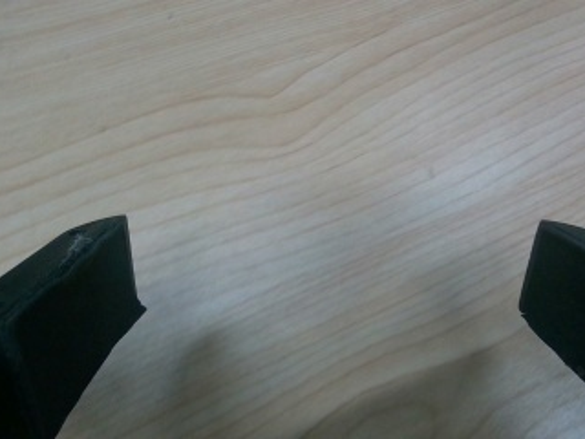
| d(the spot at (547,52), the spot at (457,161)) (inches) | 3 |
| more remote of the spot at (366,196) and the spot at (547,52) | spot at (547,52) |
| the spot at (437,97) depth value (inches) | 6 |
